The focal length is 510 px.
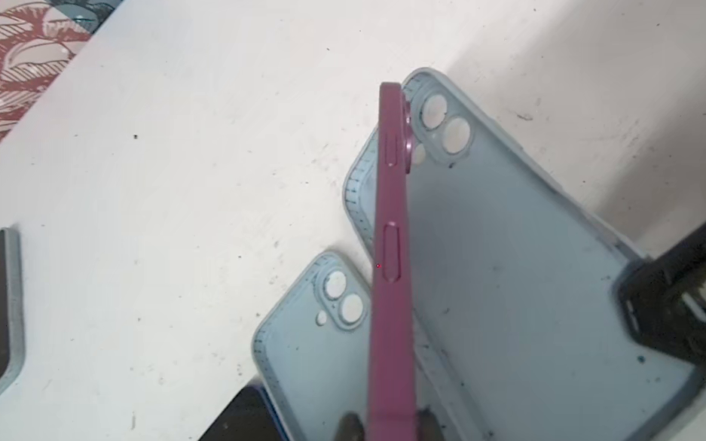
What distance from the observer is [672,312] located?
132 mm

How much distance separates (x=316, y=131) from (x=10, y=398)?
0.31 meters

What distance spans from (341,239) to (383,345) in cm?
21.4

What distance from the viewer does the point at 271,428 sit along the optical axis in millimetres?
283

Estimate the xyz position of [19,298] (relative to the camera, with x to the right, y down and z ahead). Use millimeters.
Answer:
(-284, 58, 467)

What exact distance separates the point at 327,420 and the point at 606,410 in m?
0.16

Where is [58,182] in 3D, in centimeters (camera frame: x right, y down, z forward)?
(-28.1, -3.8, 50.8)

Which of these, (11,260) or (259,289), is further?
(11,260)

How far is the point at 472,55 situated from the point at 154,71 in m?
0.33

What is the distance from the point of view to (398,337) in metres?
0.09

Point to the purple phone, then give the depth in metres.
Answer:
(391, 253), 0.110 metres

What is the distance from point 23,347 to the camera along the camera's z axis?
0.44 m

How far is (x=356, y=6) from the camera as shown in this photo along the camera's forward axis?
0.36 m

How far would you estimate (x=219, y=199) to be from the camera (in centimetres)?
37.5

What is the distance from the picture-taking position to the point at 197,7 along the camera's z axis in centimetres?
48.3

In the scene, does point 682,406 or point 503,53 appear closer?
point 682,406

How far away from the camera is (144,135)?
17.93 inches

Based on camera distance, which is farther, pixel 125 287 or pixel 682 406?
pixel 125 287
